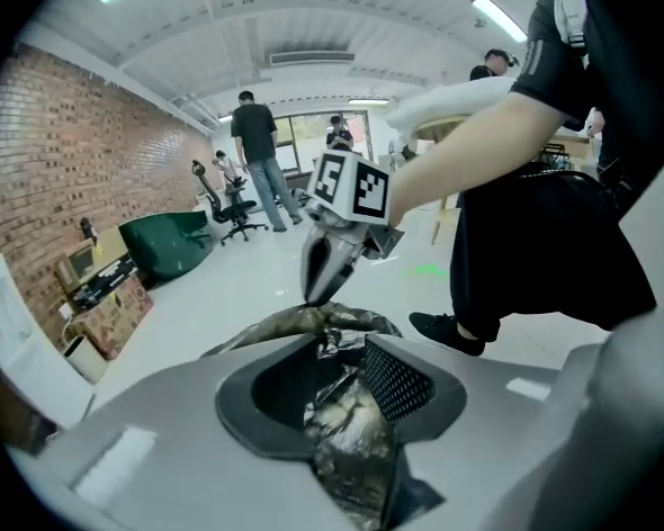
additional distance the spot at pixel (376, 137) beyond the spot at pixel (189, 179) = 189 centimetres
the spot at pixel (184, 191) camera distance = 227 centimetres
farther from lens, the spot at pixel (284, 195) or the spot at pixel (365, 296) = The spot at pixel (284, 195)
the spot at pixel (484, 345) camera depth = 39 centimetres
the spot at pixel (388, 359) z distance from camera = 9 centimetres
